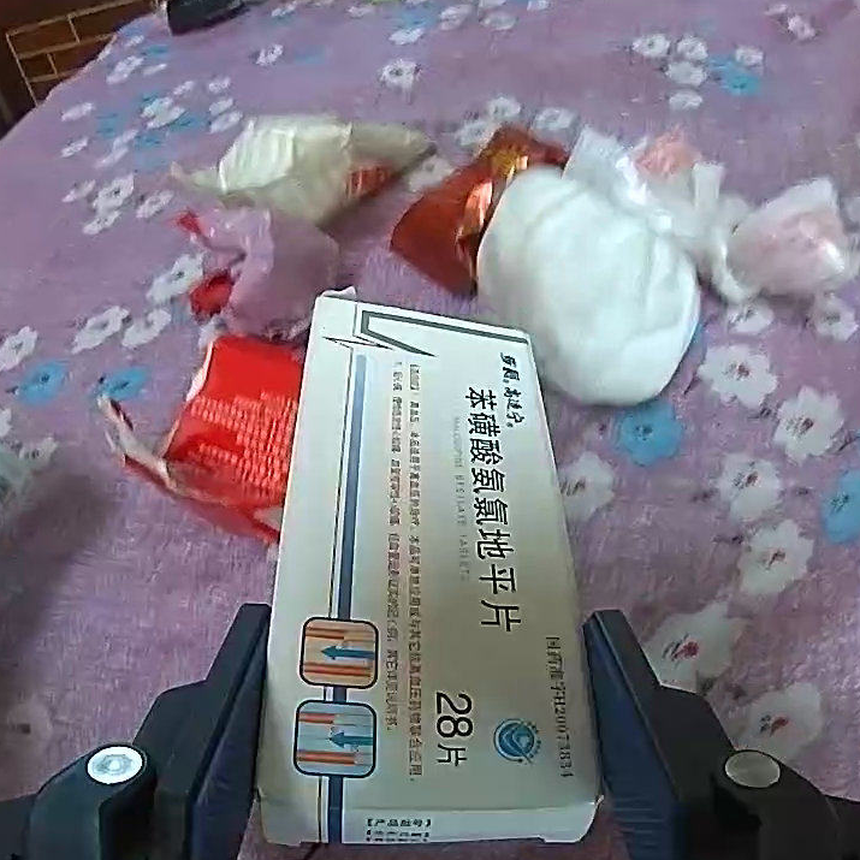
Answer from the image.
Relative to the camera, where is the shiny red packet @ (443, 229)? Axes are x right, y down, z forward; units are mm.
(6, -69, 245)

